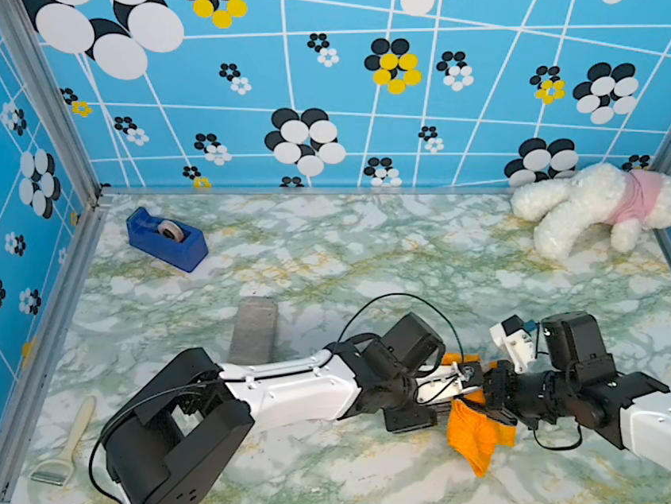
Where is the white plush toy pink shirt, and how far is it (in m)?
(626, 202), 1.081 m
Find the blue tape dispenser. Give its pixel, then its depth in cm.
(183, 248), 105.6 cm
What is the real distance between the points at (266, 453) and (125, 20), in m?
0.741
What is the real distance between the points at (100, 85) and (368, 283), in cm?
61.1
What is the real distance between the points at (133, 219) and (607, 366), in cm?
83.8
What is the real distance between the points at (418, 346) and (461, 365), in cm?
8.8
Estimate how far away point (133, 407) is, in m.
0.509
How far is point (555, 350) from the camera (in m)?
0.719
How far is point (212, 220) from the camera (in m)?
1.182
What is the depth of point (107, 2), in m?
0.953
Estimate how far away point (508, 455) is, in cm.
87.9
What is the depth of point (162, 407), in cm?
50.1
